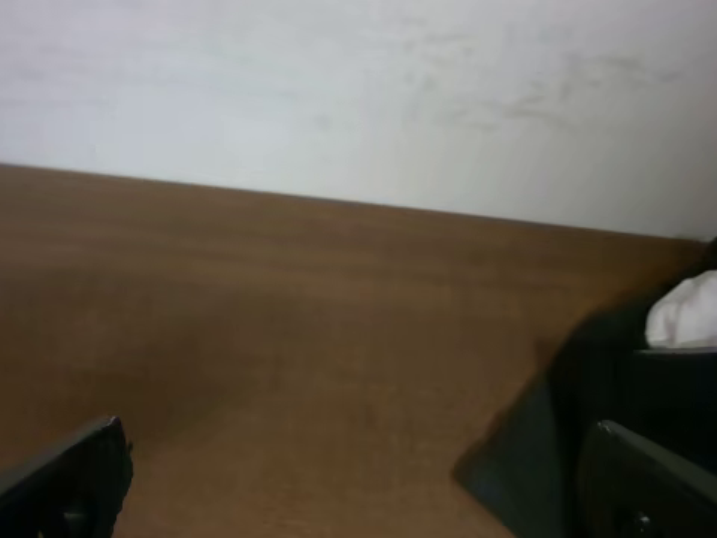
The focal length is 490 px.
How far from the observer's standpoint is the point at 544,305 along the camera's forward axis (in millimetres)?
484

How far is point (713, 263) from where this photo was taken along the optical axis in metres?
0.51

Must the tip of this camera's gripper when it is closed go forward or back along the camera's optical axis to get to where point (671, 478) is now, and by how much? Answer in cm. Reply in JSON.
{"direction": "back", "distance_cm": 2.5}

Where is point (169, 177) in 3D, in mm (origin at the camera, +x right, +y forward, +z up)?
(-223, 569, 109)

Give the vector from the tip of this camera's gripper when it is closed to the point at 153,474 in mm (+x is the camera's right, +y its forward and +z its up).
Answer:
(-146, 250, -113)

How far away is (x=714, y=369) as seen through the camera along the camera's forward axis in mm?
401

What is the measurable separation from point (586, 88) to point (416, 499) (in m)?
0.40

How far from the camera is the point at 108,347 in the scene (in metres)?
0.41

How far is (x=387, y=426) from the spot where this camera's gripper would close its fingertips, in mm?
304

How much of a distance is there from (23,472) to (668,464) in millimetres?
94

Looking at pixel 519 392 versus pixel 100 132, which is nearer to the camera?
pixel 519 392

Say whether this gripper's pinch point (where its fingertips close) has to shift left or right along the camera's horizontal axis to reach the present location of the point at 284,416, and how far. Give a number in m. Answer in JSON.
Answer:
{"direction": "left", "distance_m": 0.058}

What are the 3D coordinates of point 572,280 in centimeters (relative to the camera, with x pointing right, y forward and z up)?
(22.6, 51.2, -1.2)

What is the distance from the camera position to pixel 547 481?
361mm

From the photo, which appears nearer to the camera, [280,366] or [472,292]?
[280,366]

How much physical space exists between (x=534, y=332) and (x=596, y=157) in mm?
202

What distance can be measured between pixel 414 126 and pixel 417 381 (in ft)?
0.85

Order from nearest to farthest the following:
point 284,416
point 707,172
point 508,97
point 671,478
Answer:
point 671,478, point 284,416, point 508,97, point 707,172

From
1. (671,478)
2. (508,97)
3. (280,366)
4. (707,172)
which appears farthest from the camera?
(707,172)

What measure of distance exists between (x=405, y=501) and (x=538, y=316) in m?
0.23

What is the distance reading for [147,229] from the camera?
516 mm

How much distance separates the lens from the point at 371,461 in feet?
1.20

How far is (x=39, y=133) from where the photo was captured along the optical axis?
0.54 meters

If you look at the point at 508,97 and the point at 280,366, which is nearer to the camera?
the point at 280,366

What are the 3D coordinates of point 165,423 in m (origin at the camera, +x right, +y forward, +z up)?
(-0.149, 0.372, -0.119)

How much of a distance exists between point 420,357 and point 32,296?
0.36 m

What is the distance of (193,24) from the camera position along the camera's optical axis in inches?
17.54
